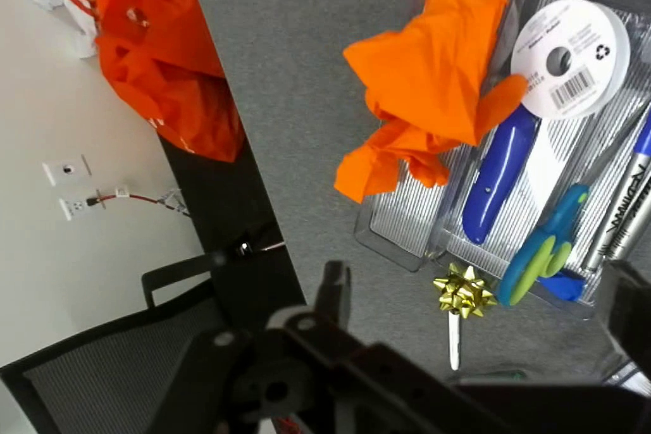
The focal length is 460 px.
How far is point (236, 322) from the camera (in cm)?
128.3
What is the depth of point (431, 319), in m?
0.558
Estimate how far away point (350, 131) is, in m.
0.521
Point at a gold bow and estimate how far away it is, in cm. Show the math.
Pixel: (463, 292)
Edge pixels: (446, 275), (480, 317)
Size in the image = √((480 − 446)² + (317 − 275)²) = 54 px
Physical size ≈ 6.1 cm
Depth = focal length × physical size ÷ size in the image = 460 × 6.1 ÷ 54 = 52.0 cm
